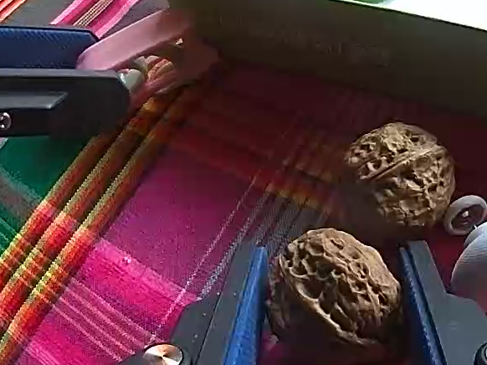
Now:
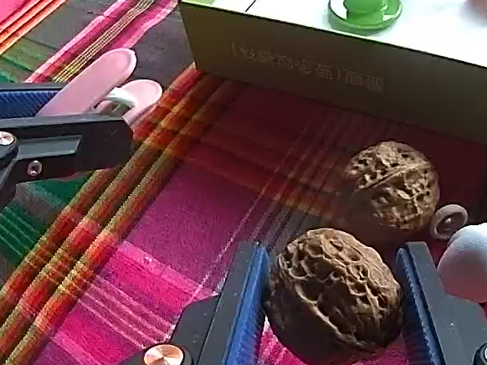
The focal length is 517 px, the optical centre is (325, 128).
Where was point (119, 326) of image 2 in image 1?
[95, 336]
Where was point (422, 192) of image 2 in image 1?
[434, 182]
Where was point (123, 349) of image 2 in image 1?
[99, 362]
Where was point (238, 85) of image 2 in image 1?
[229, 62]
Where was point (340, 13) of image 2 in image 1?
out of view
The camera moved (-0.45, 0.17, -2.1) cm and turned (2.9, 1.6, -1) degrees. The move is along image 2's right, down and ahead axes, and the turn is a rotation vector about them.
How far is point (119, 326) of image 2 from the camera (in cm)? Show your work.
Match in image 1: (95, 336)
Lens distortion: too large to triangulate
Depth by eye ≈ 13.7 cm
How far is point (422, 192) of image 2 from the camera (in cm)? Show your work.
Match in image 1: (434, 182)
Lens distortion: small
Corrected for the turn = (434, 182) rotated by (-2.9, -1.6, 1) degrees = (418, 210)
Parallax in y = 210 - 192 = 18 px
Pixels from centre = 210 - 128 = 82 px
Depth = (focal length · move down - pixels from centre · move ahead) / parallax = (517 · 0.17 - 82 · (-2.1)) / 18 = (87.89 - (-172.2)) / 18 = 260.09 / 18 = 14.4 cm
